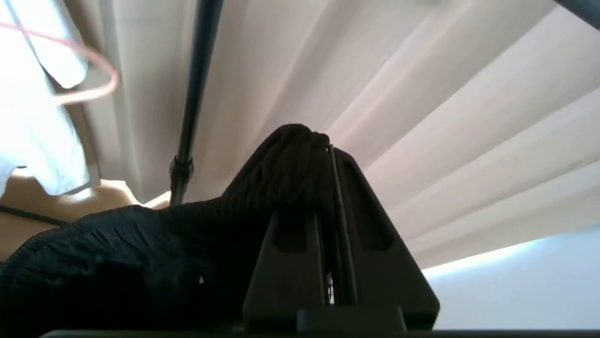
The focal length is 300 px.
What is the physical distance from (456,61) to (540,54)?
12.2 cm

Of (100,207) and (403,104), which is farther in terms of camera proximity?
(100,207)

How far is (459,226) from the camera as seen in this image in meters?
1.033

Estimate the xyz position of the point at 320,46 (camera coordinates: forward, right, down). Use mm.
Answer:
(575, 43, -234)

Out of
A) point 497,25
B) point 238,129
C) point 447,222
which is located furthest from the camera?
point 447,222

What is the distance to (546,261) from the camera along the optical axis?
90.9cm

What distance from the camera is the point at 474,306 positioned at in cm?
106.6

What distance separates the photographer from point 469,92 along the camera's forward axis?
1.848ft

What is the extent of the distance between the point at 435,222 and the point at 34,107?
1123 millimetres

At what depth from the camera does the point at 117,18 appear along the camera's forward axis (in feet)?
1.674

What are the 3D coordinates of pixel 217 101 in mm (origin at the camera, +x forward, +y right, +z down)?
(659, -172, -148)

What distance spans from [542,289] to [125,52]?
1240 millimetres

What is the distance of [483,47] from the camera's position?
487 millimetres

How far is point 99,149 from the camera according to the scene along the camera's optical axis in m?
0.996

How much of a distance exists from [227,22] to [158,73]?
0.234 metres

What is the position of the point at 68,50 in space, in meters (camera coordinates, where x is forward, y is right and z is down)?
(0.502, -0.381, -0.200)

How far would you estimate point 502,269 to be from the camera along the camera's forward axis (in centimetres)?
102.2

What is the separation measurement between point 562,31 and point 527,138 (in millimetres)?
259

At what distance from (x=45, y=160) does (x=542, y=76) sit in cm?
103.2

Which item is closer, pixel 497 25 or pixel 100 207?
pixel 497 25

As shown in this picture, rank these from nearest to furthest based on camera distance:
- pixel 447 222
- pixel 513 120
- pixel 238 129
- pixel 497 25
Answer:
pixel 497 25, pixel 513 120, pixel 238 129, pixel 447 222

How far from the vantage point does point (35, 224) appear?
3.329 feet
